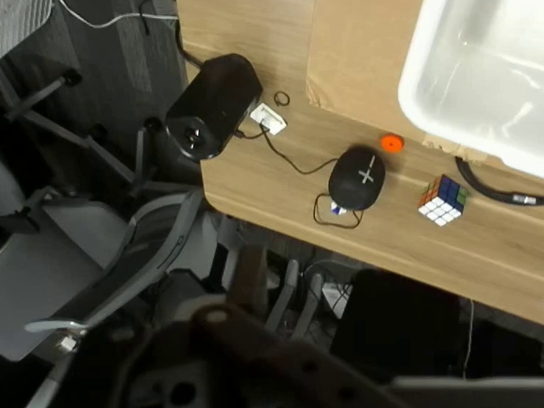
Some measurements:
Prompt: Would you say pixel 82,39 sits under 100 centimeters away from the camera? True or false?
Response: False.

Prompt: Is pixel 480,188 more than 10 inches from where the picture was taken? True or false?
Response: True.

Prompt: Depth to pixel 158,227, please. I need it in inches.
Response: Approx. 77.0 inches.

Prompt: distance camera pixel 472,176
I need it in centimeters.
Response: Approx. 90.1 centimeters.

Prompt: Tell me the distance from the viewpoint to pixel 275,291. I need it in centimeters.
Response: Approx. 303.6 centimeters.

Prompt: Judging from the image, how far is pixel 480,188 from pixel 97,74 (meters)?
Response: Approx. 1.989 meters.

